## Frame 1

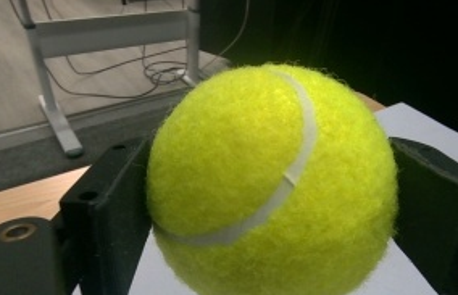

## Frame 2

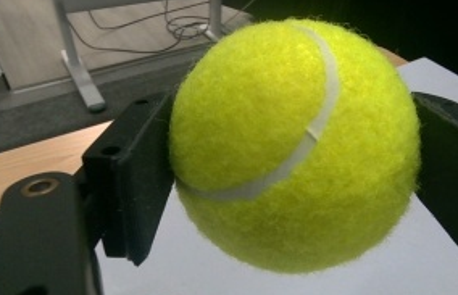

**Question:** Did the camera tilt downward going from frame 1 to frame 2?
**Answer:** yes

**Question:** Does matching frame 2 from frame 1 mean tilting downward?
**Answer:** yes

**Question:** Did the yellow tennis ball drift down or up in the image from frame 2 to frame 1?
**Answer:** down

